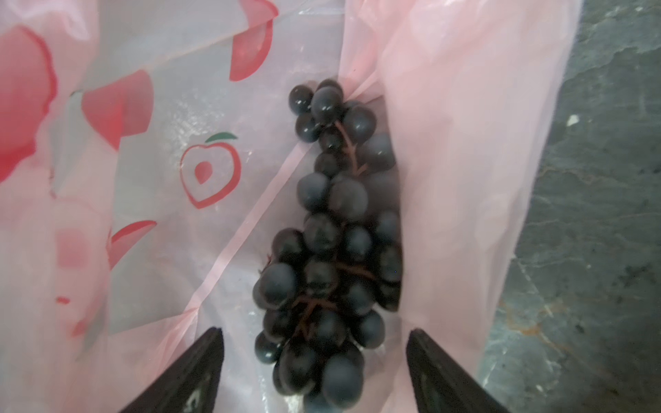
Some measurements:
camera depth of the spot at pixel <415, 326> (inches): 4
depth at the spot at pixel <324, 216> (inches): 4
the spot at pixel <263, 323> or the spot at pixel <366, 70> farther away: spot at pixel <366, 70>
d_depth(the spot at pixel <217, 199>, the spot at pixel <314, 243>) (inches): 3
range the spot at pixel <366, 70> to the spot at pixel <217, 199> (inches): 5
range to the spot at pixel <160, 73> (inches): 7
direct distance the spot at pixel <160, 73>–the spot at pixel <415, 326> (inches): 10
